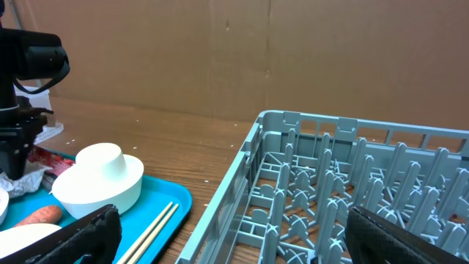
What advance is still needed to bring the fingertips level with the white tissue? 23 centimetres
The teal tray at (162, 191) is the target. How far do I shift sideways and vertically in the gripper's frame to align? Left by 12 centimetres / down by 18 centimetres
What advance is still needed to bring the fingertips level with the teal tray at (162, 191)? 24 centimetres
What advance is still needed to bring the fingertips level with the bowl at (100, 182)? 19 centimetres
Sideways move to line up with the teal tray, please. Left by 12 centimetres
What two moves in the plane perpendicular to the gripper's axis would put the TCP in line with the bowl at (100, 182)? Left by 18 centimetres / down by 12 centimetres
